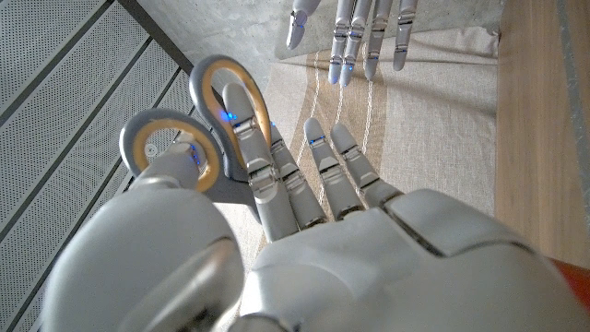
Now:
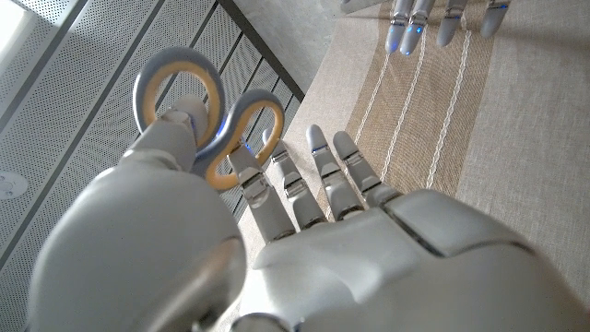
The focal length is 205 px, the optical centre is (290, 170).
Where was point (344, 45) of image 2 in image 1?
[279, 86]
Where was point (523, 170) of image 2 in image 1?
[416, 184]
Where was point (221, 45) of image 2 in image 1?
[156, 79]
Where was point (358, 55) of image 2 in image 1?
[292, 95]
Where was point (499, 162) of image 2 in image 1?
[401, 179]
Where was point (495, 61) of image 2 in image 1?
[389, 104]
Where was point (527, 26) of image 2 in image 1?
[405, 81]
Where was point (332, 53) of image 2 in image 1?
[269, 91]
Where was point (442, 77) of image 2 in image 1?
[356, 114]
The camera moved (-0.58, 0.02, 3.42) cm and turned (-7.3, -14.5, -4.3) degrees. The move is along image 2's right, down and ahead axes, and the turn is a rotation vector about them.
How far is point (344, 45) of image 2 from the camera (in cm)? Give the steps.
Same point in image 1: (279, 86)
Lens distortion: small, but non-square pixels can throw off triangulation
Depth ≈ 85.2 cm
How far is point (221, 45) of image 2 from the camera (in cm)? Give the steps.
Same point in image 1: (156, 79)
Lens distortion: small, but non-square pixels can throw off triangulation
Depth ≈ 125.8 cm
